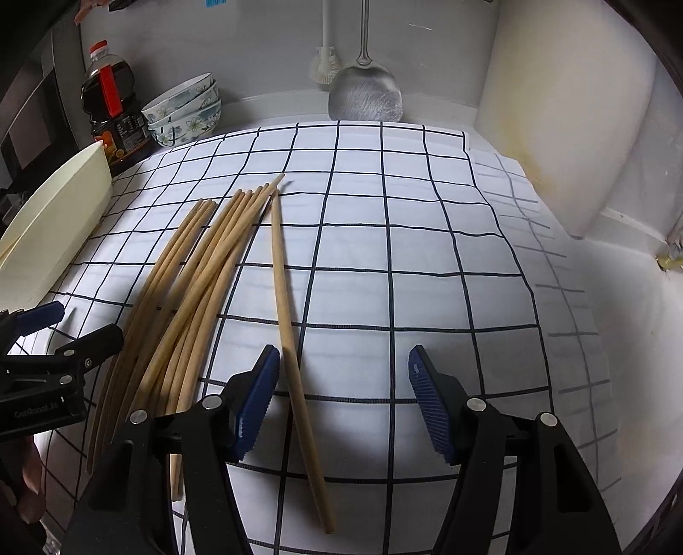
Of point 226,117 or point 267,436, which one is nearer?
point 267,436

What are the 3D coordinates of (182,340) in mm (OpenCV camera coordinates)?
(-91, 28, 127)

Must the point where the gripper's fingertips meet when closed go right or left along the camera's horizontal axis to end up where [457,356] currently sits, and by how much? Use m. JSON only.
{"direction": "right", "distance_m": 0.059}

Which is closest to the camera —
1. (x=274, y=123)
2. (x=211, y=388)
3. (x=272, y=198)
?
(x=211, y=388)

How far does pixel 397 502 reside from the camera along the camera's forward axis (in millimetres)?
85

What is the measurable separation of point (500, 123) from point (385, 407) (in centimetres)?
38.7

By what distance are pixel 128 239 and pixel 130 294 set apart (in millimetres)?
77

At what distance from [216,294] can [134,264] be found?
102mm

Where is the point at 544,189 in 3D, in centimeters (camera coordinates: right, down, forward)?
(22.5, -11.4, 21.5)

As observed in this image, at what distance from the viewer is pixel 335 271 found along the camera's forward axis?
0.159 m

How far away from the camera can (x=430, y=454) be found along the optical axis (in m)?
0.098

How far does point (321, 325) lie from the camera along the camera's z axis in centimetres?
13.9

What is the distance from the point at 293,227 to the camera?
18.2cm

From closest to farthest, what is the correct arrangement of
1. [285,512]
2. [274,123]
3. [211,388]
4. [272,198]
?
[285,512] → [211,388] → [272,198] → [274,123]

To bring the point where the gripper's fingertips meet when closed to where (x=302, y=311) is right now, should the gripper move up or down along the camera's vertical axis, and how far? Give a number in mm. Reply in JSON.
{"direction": "up", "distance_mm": 25}

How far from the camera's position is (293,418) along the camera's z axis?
0.110 metres

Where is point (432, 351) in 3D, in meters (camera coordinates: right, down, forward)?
(0.046, 0.031, 0.128)

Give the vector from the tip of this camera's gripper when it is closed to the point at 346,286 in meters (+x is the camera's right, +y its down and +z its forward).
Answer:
(0.001, -0.039, 0.023)

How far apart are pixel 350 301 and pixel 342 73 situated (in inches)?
11.19

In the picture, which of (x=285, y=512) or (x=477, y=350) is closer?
(x=285, y=512)

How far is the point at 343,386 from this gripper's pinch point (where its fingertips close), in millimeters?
13

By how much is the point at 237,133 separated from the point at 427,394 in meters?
0.324

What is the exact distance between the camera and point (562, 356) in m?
0.120

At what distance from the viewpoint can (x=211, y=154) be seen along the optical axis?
24.7 centimetres

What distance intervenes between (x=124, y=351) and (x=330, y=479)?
13.9cm

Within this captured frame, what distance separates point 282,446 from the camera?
102 mm

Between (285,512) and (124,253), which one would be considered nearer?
(285,512)
